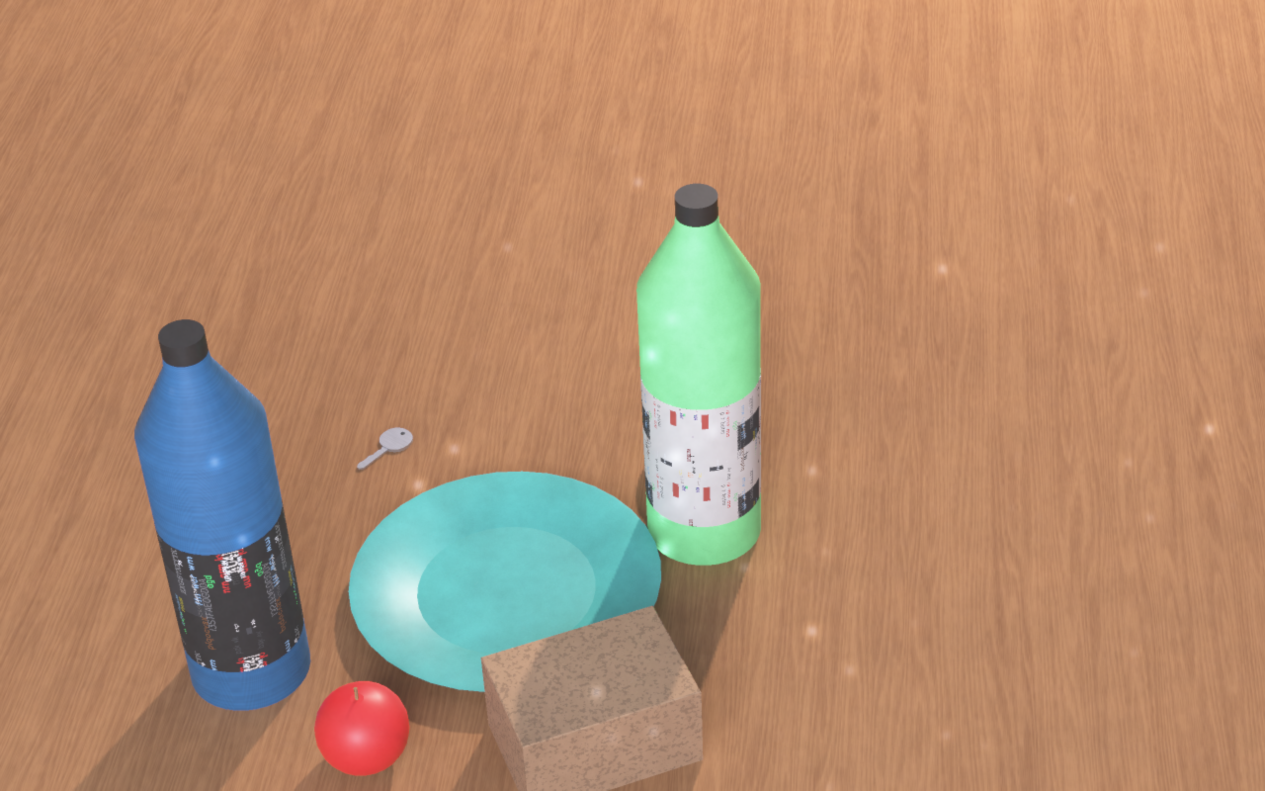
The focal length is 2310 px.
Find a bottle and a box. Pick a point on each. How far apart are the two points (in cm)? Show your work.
Bottle: pixel (701, 388), depth ≈ 164.4 cm
Box: pixel (594, 706), depth ≈ 155.6 cm
Gap across the image ≈ 22.7 cm
Depth gap = 164.4 − 155.6 = 8.8 cm
Distance = √(gap across the image² + depth gap²) = √(22.7² + 8.8²) = 24.3 cm
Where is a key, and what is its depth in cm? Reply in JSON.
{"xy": [389, 444], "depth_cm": 187.3}
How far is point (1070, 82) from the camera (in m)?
2.25
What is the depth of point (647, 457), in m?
1.72
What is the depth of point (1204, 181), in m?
2.12
